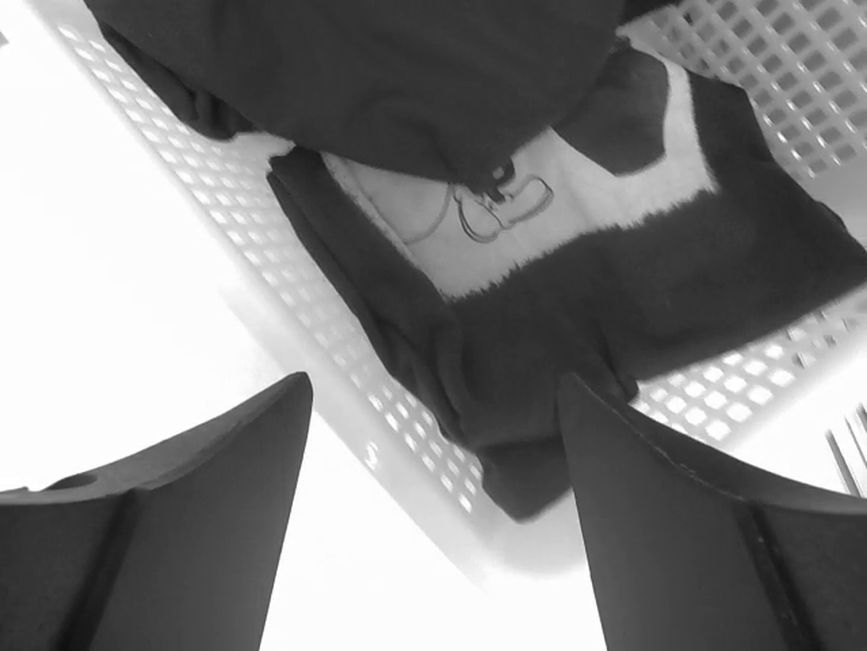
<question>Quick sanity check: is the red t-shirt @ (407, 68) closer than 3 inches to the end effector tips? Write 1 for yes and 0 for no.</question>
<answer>0</answer>
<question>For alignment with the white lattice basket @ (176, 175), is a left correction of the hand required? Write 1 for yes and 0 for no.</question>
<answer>1</answer>
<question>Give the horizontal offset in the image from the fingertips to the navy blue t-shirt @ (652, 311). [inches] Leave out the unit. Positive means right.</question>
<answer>3.9</answer>
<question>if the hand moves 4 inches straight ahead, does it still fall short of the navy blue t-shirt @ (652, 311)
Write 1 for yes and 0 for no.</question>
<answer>0</answer>
